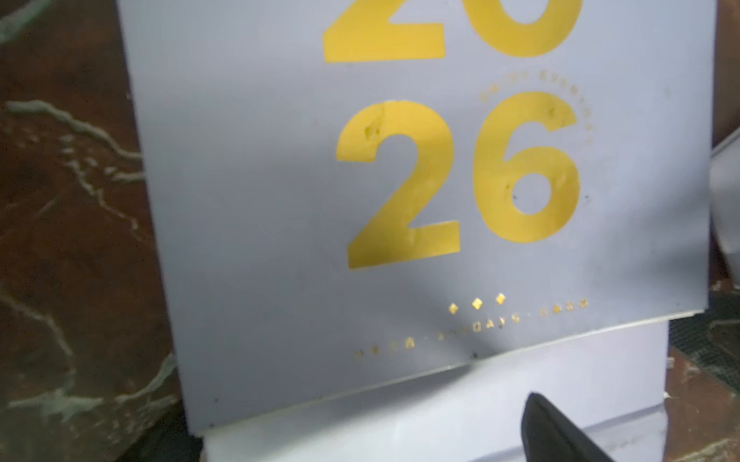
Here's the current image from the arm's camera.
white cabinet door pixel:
not in the image
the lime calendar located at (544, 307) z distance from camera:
lime calendar not found
